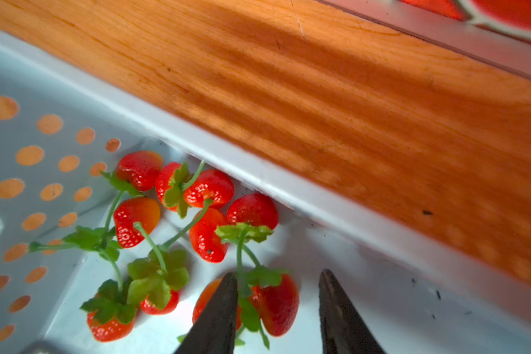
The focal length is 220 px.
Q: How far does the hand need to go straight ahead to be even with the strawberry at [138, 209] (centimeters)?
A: Roughly 3.6 centimeters ahead of the tips.
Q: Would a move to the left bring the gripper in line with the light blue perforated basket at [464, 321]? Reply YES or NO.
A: NO
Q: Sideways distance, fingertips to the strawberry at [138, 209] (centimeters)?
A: My estimate is 7.9 centimeters left.
